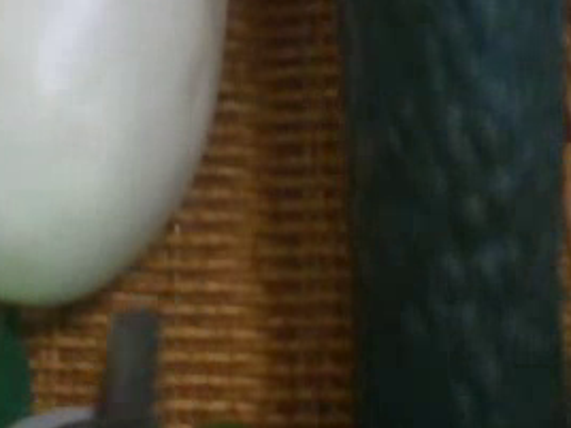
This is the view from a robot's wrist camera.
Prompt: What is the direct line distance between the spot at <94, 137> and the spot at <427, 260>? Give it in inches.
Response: 3.0 inches.

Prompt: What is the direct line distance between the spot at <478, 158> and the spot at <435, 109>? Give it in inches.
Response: 0.4 inches.

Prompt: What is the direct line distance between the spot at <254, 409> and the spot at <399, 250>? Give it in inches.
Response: 3.6 inches.

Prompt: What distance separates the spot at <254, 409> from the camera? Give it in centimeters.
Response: 27.4 centimeters.

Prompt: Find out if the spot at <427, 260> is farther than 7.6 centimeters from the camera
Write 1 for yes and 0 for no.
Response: 1

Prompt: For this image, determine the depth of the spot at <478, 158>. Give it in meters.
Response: 0.185 meters.

